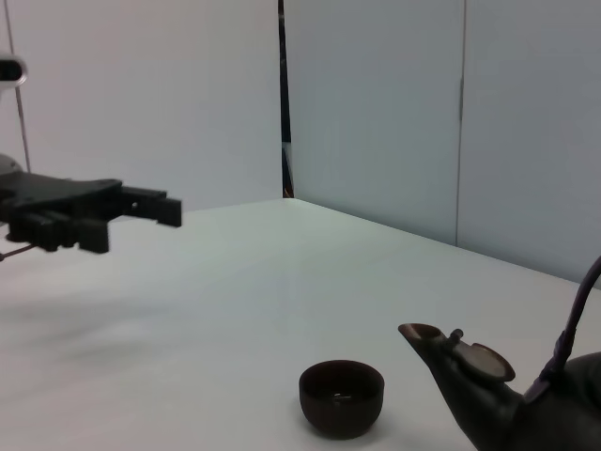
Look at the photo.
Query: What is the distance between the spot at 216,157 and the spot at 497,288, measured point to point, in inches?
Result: About 20.7in
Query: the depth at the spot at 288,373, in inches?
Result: About 16.3in
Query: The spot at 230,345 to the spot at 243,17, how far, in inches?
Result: About 24.1in
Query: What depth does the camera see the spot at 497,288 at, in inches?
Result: About 22.5in
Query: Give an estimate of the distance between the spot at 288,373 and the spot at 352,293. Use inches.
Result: About 6.6in
